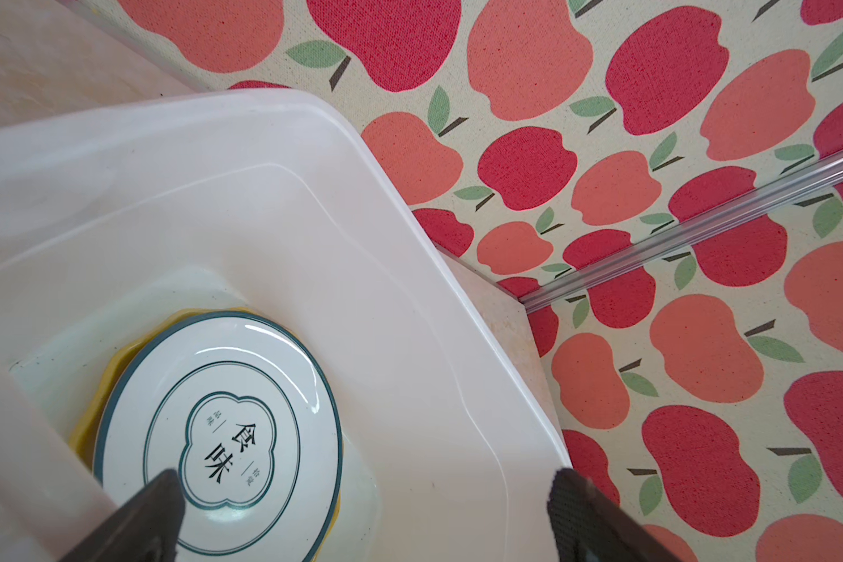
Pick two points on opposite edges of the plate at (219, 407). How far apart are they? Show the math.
Real span ≈ 18.9 cm
Opposite edges: (144, 347), (316, 550)
Apparent span = √((316 - 144)² + (550 - 347)²) = 266 px
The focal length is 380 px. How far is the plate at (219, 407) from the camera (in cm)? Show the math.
Depth = focal length · real span / apparent span = 380 · 18.9 / 266 = 27.0 cm
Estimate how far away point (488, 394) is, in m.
0.282
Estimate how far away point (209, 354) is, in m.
0.272
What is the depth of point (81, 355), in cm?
24.5
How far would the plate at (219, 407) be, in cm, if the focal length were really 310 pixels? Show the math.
Depth = focal length · real span / apparent span = 310 · 18.9 / 266 = 22.0 cm
